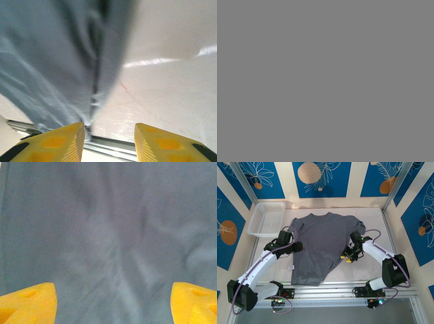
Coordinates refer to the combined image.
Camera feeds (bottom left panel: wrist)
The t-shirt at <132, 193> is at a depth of 262 millimetres.
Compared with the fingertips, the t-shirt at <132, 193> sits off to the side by 24 millimetres right.
